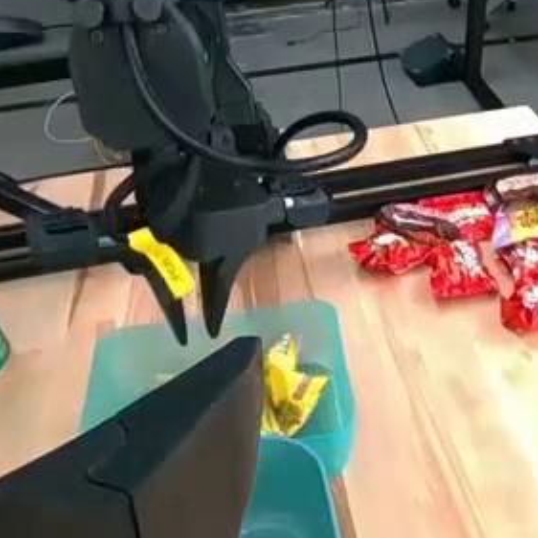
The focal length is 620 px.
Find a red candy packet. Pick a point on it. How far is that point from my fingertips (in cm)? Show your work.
Where the fingertips would meet: at (420, 359), depth ≈ 10.9 cm
Red candy packet: at (460, 280), depth ≈ 58.5 cm
Forward = object depth − fingertip depth = 58.5 − 10.9 = 47.6 cm
Right of the fingertips ≈ 8.4 cm
Down from the fingertips ≈ 0.6 cm
Straight-line distance = √(forward² + right² + down²) = √(47.6² + 8.4² + 0.6²) = 48.3 cm
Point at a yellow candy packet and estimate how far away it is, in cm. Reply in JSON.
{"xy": [295, 387], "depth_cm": 45.8}
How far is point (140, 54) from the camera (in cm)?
27.4
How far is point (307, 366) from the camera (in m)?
0.485
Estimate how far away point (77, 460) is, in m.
0.062
